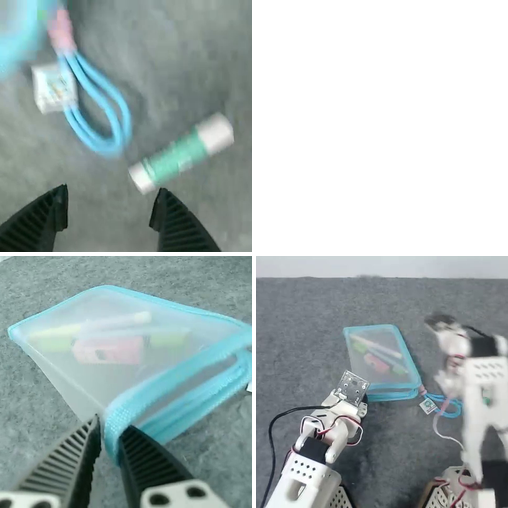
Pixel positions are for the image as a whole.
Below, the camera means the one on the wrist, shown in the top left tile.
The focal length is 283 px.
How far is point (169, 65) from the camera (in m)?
0.21
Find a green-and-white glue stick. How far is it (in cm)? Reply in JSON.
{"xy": [181, 152], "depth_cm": 23.2}
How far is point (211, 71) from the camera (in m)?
0.21
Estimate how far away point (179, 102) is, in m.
0.22
